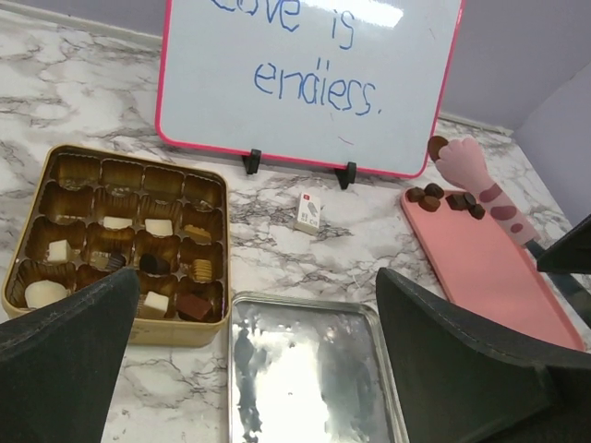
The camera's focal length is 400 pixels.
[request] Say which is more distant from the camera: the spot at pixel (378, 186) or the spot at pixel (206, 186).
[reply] spot at pixel (378, 186)
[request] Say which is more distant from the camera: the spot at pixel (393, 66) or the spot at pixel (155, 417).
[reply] spot at pixel (393, 66)
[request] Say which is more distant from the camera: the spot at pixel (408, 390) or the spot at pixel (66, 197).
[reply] spot at pixel (66, 197)
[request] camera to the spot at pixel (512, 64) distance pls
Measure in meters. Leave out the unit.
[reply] 0.844
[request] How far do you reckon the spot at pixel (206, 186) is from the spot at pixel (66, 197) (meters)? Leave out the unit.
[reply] 0.141
